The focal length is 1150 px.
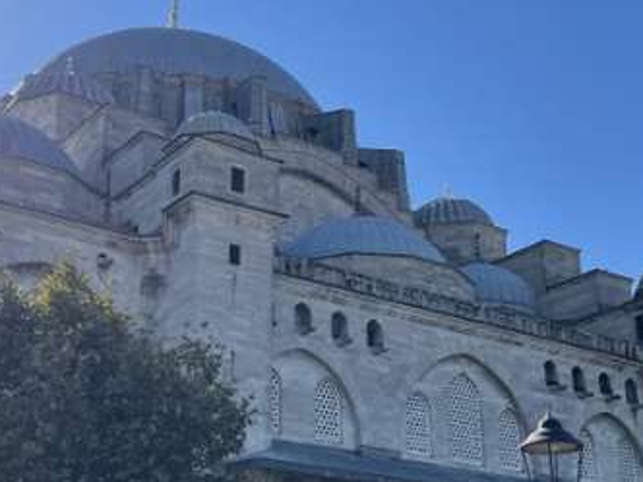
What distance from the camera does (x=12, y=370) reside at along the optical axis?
1695 centimetres

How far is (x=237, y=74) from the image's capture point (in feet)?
141

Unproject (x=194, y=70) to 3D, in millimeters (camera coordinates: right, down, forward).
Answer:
(-4658, -6226, 42316)

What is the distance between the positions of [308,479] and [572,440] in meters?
16.4

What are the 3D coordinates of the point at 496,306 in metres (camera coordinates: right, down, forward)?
(5.78, 2.19, 38.04)

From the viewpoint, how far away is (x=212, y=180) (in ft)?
92.3

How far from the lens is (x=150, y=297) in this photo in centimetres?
2758

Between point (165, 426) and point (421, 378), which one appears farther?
point (421, 378)

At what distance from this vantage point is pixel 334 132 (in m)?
41.8

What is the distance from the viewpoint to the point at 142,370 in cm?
1690

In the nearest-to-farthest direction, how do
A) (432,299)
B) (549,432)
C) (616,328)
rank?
(549,432)
(432,299)
(616,328)

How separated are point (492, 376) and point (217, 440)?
56.9 ft

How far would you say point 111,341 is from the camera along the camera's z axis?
16.9 meters

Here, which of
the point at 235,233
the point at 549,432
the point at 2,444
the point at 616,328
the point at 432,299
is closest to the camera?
the point at 549,432

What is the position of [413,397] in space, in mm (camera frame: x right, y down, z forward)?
(2545, 4358, 31775)

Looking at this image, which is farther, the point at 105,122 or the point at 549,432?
the point at 105,122

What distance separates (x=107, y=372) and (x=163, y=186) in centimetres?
1273

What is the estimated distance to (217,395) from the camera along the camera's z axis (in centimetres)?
1773

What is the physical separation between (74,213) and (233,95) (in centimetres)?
1199

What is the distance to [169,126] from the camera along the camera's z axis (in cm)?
3729

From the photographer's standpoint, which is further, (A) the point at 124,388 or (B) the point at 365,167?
(B) the point at 365,167

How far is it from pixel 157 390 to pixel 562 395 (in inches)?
826

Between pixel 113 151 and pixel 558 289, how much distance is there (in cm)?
1718
